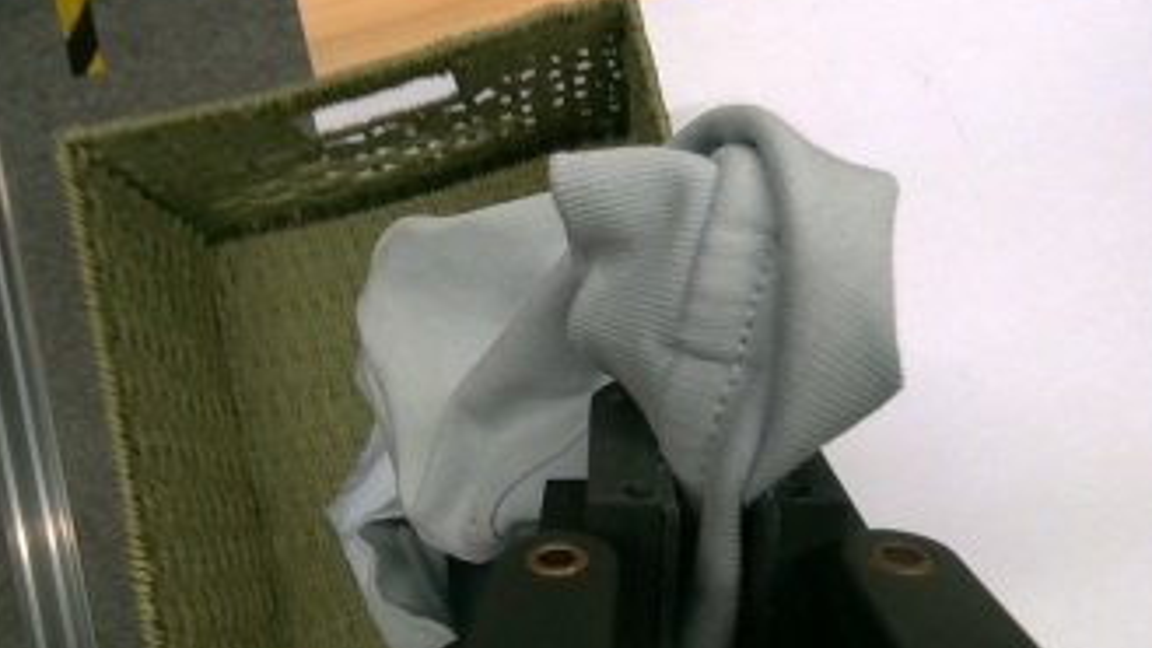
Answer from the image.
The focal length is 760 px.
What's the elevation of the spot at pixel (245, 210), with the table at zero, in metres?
around 0.026 m
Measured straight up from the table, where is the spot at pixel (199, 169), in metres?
around 0.068 m
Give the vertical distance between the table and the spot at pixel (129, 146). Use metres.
around 0.100 m
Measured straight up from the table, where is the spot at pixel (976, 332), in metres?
around 0.000 m
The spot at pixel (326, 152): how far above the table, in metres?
around 0.053 m
